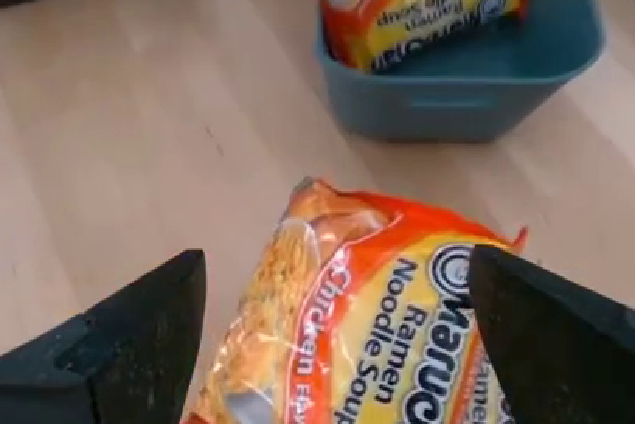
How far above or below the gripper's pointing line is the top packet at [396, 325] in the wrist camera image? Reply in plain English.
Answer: 6.0 cm down in the tool frame.
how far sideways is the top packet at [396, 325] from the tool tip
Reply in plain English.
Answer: Best guess: 3.1 cm to the right.
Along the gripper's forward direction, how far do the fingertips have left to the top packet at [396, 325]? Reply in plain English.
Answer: I'd say 6.8 cm.
